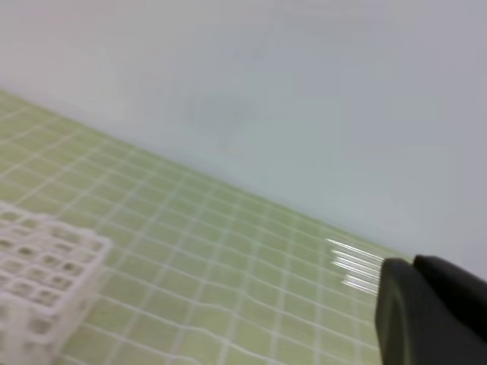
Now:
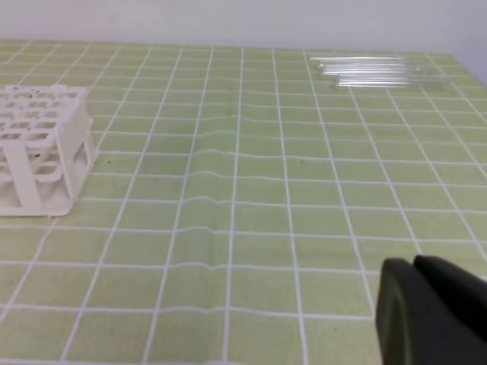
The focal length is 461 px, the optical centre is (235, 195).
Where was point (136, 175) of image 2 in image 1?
[123, 339]
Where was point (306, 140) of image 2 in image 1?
[298, 345]
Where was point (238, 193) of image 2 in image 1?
out of view
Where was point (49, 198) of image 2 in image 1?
[32, 349]
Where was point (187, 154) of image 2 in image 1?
[180, 326]
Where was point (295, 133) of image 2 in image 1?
[290, 332]
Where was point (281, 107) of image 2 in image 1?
[286, 291]
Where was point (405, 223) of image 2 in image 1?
out of view
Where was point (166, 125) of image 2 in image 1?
[171, 280]
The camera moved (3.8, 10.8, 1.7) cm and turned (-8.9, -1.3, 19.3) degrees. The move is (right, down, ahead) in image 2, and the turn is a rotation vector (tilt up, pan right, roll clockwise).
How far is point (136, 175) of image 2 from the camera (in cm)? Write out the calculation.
In image 1: (123, 339)
Lens distortion: small
With the camera's turn undone = (123, 339) rotated by (8.9, 1.3, -19.3) degrees = (178, 290)
Disparity in y = 290 - 175 = 115 px
Pixels from centre = 290 - 195 = 95 px
Depth = (focal length * move down - pixels from centre * move ahead) / disparity = (461 * 10.8 - 95 * 1.7) / 115 = (4978.8 - 161.5) / 115 = 4817.3 / 115 = 41.9 cm
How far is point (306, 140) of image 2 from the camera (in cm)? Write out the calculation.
In image 1: (298, 345)
Lens distortion: small
With the camera's turn undone = (298, 345) rotated by (8.9, 1.3, -19.3) degrees = (339, 241)
Disparity in y = 241 - 140 = 101 px
Pixels from centre = 241 - 195 = 46 px
Depth = (focal length * move down - pixels from centre * move ahead) / disparity = (461 * 10.8 - 46 * 1.7) / 101 = (4978.8 - 78.2) / 101 = 4900.6 / 101 = 48.5 cm
